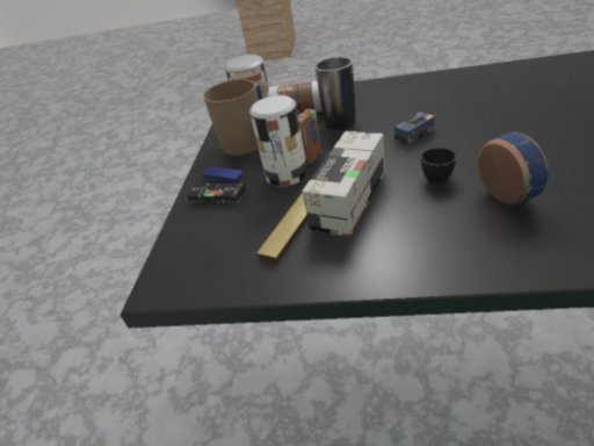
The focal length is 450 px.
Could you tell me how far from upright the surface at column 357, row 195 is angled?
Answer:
0 degrees.
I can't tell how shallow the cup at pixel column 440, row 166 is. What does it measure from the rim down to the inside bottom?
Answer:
3.3 cm.
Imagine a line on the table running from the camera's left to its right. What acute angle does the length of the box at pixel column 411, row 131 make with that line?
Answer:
38 degrees.
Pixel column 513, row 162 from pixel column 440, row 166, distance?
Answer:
9.9 cm.
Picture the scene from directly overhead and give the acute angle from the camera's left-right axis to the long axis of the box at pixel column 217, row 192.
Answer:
14 degrees.
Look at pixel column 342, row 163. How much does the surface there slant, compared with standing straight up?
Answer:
90 degrees.
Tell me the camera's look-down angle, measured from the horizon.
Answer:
38 degrees.
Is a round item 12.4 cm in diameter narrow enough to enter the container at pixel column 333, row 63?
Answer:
No.
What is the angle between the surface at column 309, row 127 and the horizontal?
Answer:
90 degrees.
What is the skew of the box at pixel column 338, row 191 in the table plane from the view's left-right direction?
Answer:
65 degrees.
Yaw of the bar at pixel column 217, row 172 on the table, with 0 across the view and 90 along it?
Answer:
27 degrees.
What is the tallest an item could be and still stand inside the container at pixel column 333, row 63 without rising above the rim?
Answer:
10.7 cm.
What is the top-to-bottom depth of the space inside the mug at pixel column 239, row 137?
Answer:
10.0 cm.
